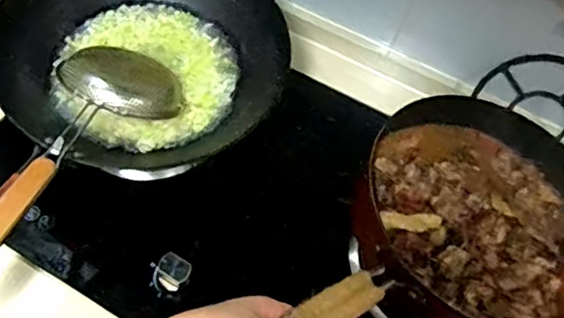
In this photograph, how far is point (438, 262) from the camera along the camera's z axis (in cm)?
63.6

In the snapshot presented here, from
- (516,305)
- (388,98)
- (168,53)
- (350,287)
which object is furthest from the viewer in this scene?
(388,98)

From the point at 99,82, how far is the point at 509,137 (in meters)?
0.505

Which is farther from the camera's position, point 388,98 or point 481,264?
point 388,98

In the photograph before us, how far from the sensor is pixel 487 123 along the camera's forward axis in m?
0.740

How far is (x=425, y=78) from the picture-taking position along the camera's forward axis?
0.875m

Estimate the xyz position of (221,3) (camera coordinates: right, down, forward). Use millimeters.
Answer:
(-84, -216, 791)

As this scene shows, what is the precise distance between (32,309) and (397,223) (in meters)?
0.421

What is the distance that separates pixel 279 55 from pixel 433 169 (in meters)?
0.230

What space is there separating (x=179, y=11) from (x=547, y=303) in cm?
57.2

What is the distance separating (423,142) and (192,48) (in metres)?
0.325

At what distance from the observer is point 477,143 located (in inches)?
30.07

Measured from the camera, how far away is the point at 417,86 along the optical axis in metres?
0.879

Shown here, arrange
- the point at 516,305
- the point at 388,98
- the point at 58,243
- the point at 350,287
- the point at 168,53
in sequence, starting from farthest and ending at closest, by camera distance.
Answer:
the point at 388,98 → the point at 168,53 → the point at 58,243 → the point at 516,305 → the point at 350,287

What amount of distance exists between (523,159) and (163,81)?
1.488 ft

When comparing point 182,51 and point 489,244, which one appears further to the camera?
point 182,51

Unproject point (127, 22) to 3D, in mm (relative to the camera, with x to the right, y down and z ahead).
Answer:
(-215, -190, 783)

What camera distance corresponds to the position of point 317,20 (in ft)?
2.908

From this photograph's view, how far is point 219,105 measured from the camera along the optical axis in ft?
2.410

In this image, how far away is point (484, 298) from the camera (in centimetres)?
63.1

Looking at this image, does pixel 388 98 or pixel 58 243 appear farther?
pixel 388 98

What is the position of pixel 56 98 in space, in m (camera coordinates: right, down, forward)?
(-0.281, -0.076, 0.702)

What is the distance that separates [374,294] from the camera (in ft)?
1.803
